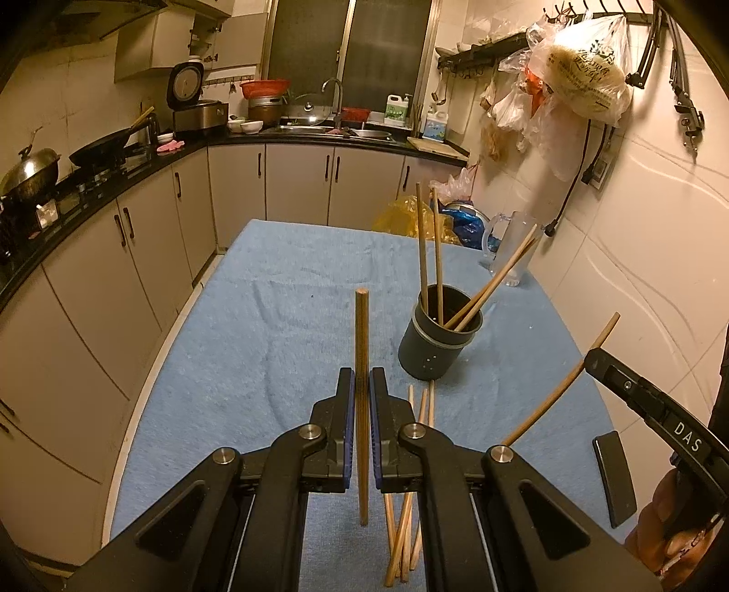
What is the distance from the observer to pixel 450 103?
1.421 meters

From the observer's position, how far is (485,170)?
3.628 ft

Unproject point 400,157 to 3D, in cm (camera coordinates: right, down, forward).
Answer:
(19.5, -75.8, 130.7)

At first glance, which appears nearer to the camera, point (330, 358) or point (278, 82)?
point (330, 358)

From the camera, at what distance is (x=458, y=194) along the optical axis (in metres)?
1.194

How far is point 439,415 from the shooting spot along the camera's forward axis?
12.42 inches

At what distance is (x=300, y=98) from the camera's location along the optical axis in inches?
59.89

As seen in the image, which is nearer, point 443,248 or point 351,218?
point 443,248

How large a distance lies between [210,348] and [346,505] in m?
0.256

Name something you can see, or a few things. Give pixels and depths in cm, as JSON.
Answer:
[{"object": "blue towel-covered table", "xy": [274, 319], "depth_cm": 39.0}]

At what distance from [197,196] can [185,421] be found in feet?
4.621

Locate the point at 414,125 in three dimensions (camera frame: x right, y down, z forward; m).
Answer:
(0.346, -1.196, 1.583)

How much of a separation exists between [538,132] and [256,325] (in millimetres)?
808

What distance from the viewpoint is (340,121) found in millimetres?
1503

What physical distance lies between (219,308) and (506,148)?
114.5 cm

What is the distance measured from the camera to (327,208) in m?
1.511

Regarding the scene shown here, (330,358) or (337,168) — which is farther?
(337,168)

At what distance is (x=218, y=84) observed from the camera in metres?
1.305
